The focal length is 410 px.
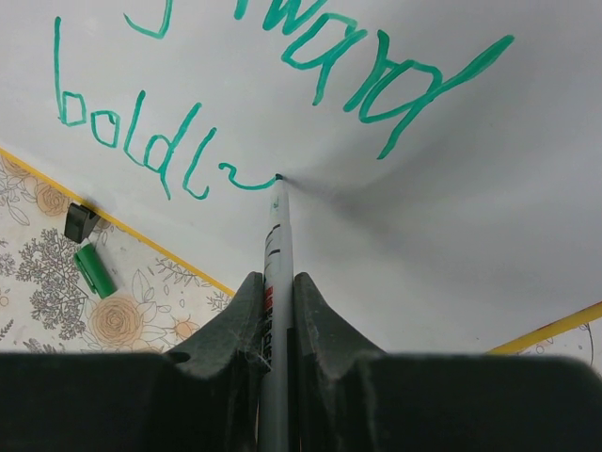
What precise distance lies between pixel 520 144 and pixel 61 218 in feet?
0.998

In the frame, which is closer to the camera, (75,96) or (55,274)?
(75,96)

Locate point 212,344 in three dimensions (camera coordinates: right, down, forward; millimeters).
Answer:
(-18, 24, 80)

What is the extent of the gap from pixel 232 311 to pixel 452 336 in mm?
140

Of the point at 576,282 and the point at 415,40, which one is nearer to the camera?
the point at 415,40

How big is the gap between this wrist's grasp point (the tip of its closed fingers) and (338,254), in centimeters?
5.8

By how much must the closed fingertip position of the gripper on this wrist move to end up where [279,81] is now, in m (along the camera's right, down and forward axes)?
(0.000, -0.074, 0.003)

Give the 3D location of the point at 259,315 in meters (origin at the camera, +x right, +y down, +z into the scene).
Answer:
(-0.011, 0.023, 0.105)

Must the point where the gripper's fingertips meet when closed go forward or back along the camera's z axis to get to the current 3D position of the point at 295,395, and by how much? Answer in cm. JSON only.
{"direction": "back", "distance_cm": 5.5}

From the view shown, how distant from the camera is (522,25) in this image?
11.1cm

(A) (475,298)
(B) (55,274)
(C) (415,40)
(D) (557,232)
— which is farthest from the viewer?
(B) (55,274)

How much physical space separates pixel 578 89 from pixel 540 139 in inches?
0.66

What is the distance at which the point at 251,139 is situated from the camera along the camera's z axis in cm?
17.6

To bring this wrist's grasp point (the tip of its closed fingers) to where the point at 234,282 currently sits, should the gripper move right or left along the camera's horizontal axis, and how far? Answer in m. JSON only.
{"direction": "left", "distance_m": 0.035}

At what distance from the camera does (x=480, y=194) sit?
0.485ft

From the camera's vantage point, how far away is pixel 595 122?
4.66 inches

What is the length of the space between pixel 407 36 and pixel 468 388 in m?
0.116

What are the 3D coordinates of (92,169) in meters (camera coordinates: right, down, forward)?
(-0.129, -0.034, 0.244)

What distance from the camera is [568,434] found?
31 mm

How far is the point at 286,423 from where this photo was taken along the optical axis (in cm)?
8.8

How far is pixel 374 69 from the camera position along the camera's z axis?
13.4cm

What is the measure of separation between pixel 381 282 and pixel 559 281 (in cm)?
7.3

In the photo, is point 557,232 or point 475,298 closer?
point 557,232

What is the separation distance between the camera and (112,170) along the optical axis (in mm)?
235

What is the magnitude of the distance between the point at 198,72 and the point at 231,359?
5.15 inches

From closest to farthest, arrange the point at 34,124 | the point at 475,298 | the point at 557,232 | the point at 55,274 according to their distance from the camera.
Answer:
the point at 557,232, the point at 475,298, the point at 34,124, the point at 55,274

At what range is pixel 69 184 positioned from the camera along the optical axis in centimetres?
26.5
